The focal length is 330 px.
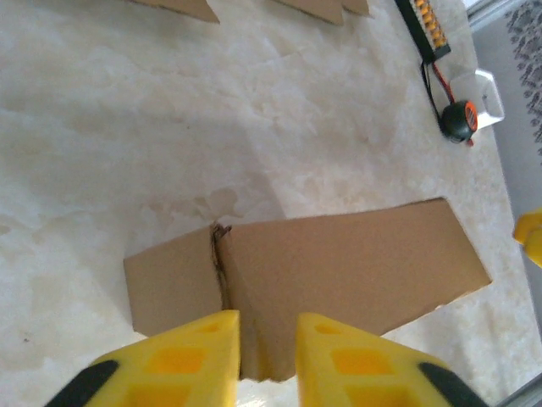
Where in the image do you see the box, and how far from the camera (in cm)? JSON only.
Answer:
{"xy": [340, 262], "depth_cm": 14.5}

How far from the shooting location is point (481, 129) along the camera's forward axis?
599 millimetres

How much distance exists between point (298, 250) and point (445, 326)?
383 mm

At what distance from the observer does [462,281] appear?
0.560 ft

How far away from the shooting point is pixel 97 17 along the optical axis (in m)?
0.255

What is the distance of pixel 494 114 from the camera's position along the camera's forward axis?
0.558 metres

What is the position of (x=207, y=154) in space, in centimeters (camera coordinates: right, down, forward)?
(-5.0, -4.4, 28.4)

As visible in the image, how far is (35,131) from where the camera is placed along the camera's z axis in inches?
8.59

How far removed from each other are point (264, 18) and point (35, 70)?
229 mm

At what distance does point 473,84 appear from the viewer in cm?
52.8

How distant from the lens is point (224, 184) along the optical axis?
288 millimetres

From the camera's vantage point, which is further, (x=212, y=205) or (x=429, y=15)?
(x=429, y=15)

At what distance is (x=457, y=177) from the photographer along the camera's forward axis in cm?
51.6

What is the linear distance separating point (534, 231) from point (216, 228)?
0.496 feet

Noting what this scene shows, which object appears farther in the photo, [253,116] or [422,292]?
[253,116]

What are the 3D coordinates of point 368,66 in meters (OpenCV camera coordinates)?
(0.138, -0.186, 0.443)

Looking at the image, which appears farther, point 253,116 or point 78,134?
point 253,116

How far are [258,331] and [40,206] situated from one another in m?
0.177
